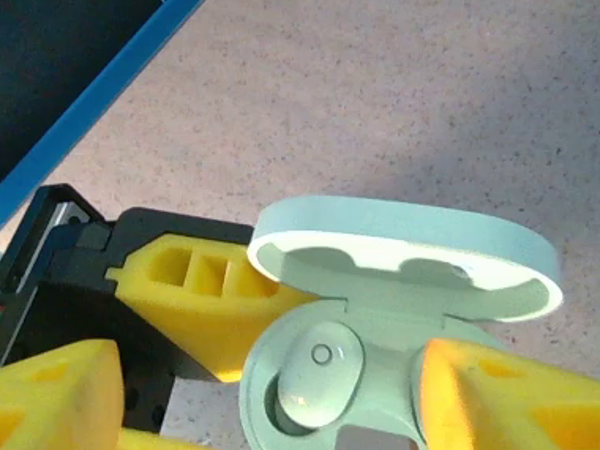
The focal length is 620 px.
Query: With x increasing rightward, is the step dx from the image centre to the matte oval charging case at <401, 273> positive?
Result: yes
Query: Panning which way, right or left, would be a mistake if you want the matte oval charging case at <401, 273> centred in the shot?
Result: left
